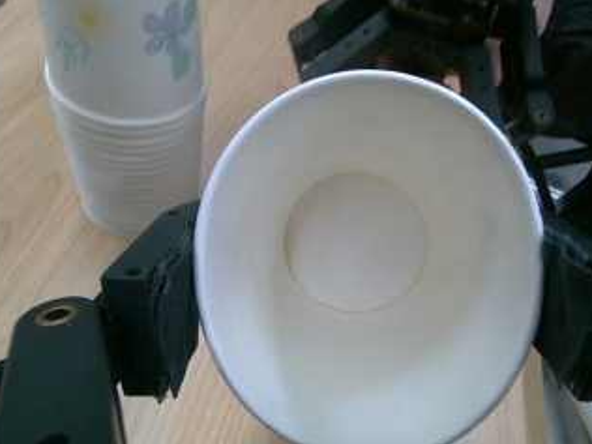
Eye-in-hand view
What's the range from the camera to the cup at (355, 240)? Round it. Reply in plain English.

The distance between the lens and the cup at (355, 240) is 13 cm.

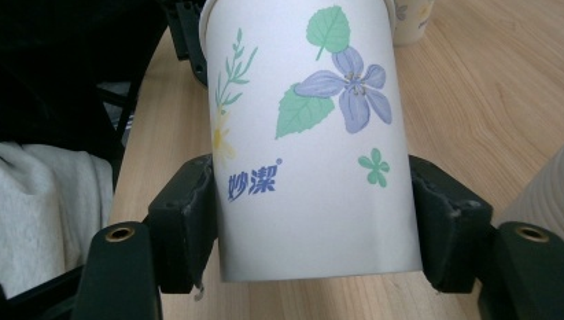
What's the range from the camera to the cup at (313, 118)? Round it. Reply in plain English.

The distance between the lens and the cup at (313, 118) is 7 cm.

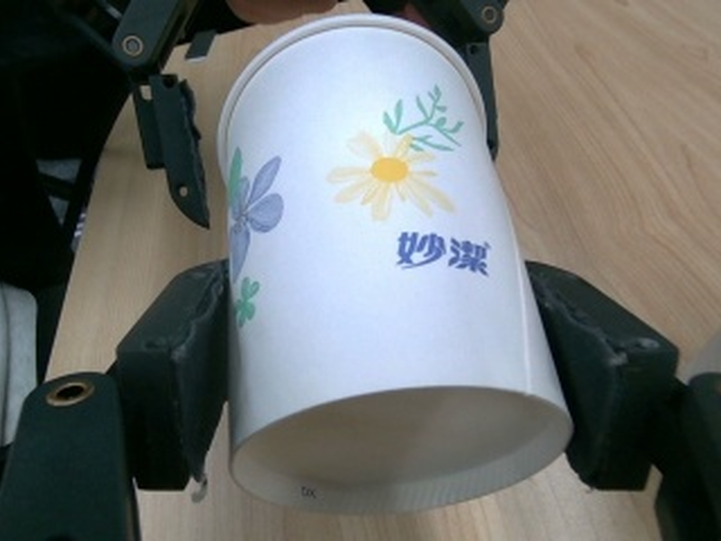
What's the range from the camera to the cup at (386, 296)? Round it. Reply in plain English.

The distance between the lens and the cup at (386, 296) is 7 cm.

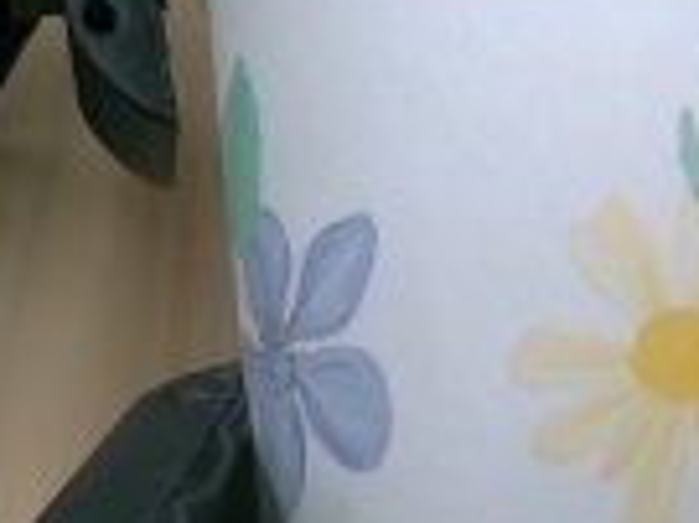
What's the range from the camera to the cup at (603, 359)? Round it. Reply in plain English.

The distance between the lens and the cup at (603, 359) is 7 cm.

